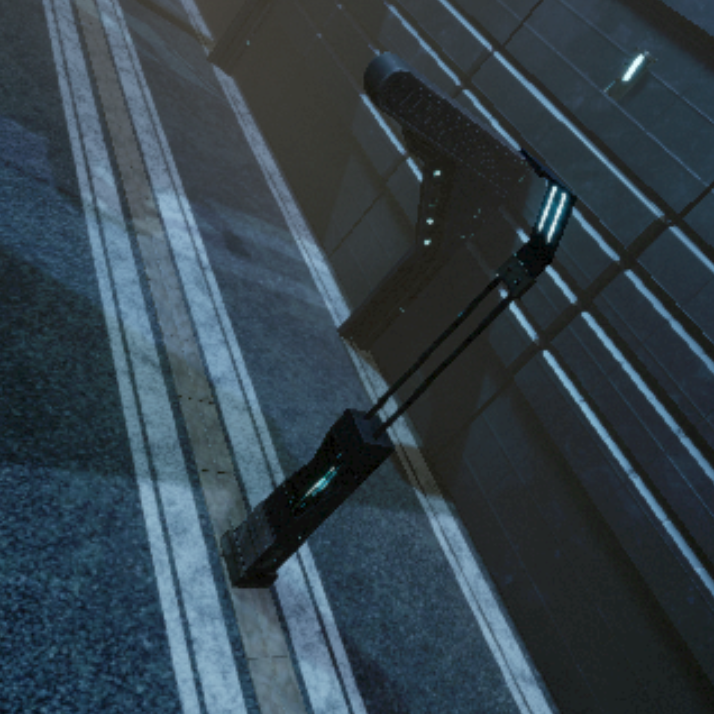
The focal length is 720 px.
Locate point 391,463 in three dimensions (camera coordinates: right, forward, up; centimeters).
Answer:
(65, 1234, -182)

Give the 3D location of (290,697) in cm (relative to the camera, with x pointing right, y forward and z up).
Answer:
(-65, 773, -356)

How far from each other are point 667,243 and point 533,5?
6.56 m

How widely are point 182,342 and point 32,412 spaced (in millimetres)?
2932

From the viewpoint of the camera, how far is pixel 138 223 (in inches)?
500

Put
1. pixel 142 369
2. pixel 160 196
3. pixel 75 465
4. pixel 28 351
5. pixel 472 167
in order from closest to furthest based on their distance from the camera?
pixel 75 465
pixel 28 351
pixel 142 369
pixel 472 167
pixel 160 196

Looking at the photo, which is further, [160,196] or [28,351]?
[160,196]

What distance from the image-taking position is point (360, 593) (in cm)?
954

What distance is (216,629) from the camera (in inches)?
309

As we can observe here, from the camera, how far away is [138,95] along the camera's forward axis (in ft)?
55.1

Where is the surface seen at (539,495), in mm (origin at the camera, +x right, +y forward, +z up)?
(2988, 11350, -2226)

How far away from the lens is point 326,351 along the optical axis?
13.8 m

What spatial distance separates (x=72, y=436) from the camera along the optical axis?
8.52 m

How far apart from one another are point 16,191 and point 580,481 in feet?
30.9

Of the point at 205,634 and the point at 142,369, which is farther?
the point at 142,369

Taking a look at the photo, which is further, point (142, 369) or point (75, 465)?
point (142, 369)

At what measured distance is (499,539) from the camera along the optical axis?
11.7m

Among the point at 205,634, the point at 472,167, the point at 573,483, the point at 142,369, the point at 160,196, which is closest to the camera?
the point at 205,634

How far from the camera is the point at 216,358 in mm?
11358

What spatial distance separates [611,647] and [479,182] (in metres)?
7.84

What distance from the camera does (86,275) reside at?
1082cm

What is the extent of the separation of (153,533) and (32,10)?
13.4m

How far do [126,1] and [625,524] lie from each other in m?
19.7
